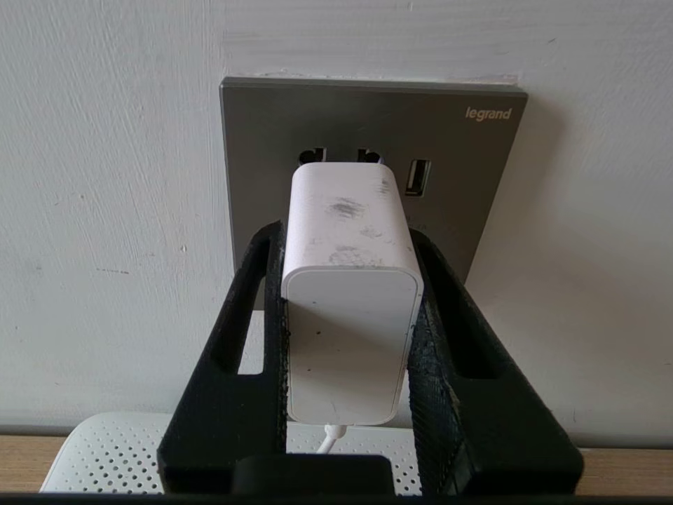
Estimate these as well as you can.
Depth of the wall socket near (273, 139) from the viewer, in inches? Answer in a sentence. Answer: The z-distance from the camera to the wall socket near (273, 139) is 5 inches.
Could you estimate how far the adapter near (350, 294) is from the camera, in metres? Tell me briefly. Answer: The adapter near (350, 294) is at a depth of 0.10 metres.
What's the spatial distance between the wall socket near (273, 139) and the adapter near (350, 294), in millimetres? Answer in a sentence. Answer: The actual distance between the wall socket near (273, 139) and the adapter near (350, 294) is close to 57 millimetres.
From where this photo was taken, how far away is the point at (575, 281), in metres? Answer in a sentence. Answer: Seen from the camera, the point at (575, 281) lies at a depth of 0.19 metres.
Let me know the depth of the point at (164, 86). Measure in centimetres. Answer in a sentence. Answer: The camera sees the point at (164, 86) at a depth of 13 centimetres.
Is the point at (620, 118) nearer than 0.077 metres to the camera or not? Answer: no
